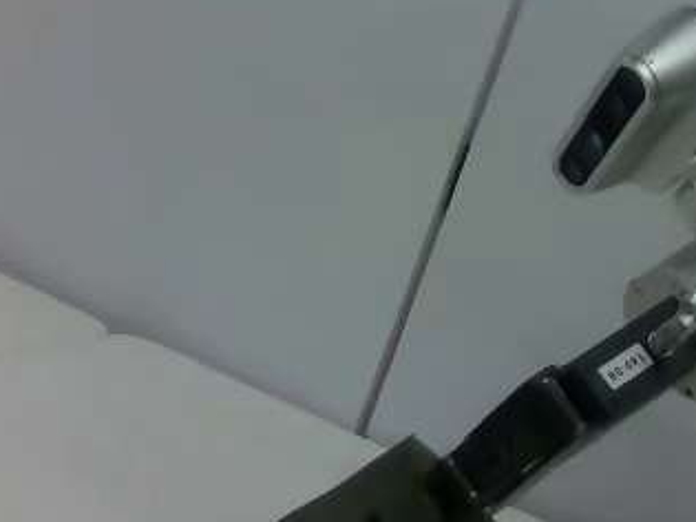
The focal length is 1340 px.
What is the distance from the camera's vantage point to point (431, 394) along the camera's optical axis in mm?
801

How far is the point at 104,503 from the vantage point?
0.59 m

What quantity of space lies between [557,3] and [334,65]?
0.453 ft

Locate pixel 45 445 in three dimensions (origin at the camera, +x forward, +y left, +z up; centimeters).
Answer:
(63.6, 14.2, -8.7)

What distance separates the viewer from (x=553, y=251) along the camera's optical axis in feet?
2.53

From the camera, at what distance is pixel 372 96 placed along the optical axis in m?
0.80

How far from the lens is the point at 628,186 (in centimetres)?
75.2

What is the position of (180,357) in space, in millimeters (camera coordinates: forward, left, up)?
(848, 106, -60)

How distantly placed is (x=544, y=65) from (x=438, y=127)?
7.1 centimetres

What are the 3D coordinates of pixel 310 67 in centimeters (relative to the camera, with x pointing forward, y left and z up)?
(81.0, 2.3, 11.7)

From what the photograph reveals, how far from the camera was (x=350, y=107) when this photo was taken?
804 millimetres

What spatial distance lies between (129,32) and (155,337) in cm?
19.6

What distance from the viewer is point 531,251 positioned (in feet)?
2.54

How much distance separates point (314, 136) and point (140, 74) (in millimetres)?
126

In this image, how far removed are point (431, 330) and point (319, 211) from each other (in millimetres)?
100

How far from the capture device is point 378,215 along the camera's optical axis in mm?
803

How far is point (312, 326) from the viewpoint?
0.82m

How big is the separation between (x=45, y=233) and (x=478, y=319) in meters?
0.30

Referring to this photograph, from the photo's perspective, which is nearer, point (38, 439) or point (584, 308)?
point (38, 439)

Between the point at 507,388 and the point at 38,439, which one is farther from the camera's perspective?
the point at 507,388
